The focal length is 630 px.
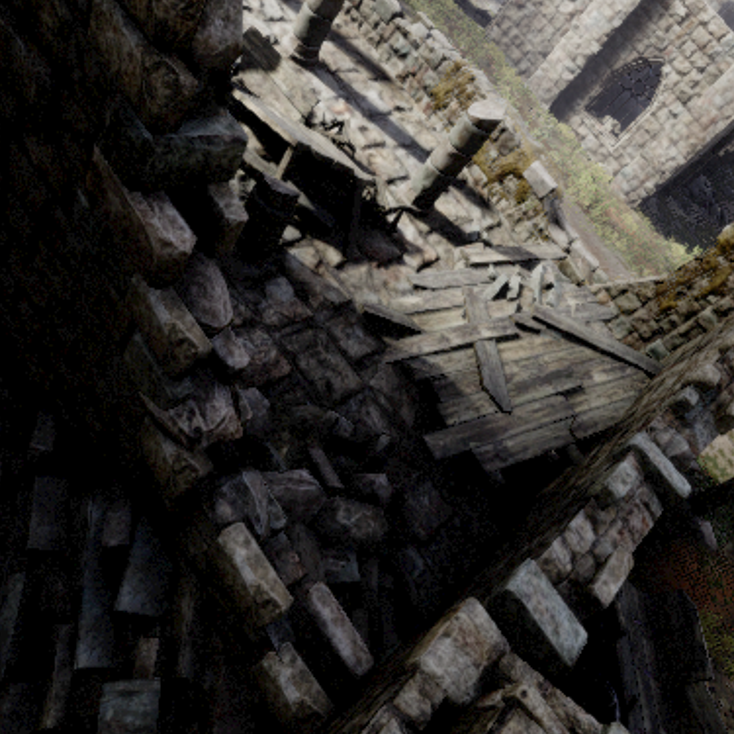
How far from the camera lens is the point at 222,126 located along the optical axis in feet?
12.6

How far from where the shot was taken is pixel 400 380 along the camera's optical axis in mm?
8677

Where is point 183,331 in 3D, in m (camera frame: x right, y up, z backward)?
(-1.11, 0.22, -3.96)

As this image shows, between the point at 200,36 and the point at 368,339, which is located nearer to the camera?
the point at 200,36

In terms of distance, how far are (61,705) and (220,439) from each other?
6.46 ft

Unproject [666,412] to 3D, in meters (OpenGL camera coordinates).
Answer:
(3.78, -0.56, -7.55)

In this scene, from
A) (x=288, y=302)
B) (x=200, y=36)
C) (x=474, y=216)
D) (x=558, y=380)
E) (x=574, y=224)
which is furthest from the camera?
(x=574, y=224)

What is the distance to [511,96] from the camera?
21.7m

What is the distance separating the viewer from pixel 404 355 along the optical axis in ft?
29.0

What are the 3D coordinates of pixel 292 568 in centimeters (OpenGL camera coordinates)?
(-55, -154, -489)

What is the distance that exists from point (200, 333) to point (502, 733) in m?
2.90

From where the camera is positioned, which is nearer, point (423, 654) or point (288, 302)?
point (423, 654)

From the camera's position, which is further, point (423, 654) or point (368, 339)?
point (368, 339)

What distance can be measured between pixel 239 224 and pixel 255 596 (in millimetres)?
2429

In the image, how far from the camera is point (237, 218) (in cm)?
412

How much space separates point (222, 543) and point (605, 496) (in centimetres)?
366

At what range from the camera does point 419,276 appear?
1006 cm

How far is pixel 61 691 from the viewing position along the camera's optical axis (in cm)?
434

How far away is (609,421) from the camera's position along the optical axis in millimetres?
9097

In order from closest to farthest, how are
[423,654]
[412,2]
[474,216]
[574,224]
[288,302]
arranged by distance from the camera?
[423,654], [288,302], [474,216], [574,224], [412,2]

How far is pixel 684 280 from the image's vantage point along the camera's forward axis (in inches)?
424

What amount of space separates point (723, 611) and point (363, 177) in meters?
10.7

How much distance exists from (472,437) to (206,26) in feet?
20.0
